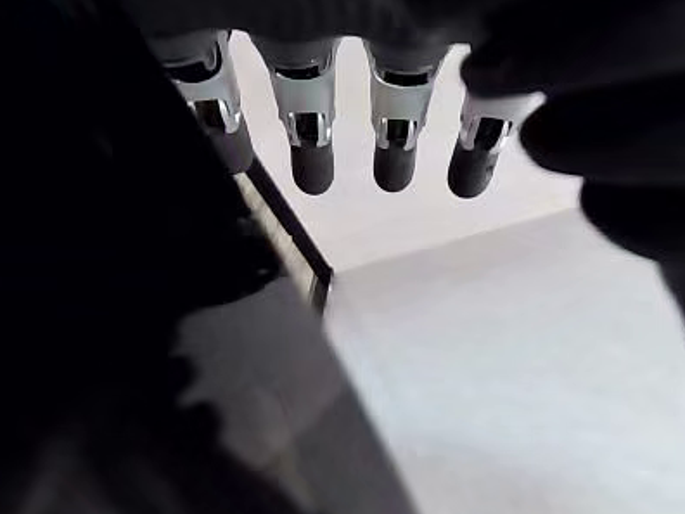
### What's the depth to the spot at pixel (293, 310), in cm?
The depth is 8.9 cm.

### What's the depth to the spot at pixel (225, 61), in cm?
The depth is 13.5 cm.

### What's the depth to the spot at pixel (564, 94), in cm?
The depth is 6.3 cm.

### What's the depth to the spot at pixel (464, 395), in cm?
The depth is 93.8 cm.

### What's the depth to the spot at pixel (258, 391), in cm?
The depth is 7.7 cm.

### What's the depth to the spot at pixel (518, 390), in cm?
The depth is 88.6 cm.

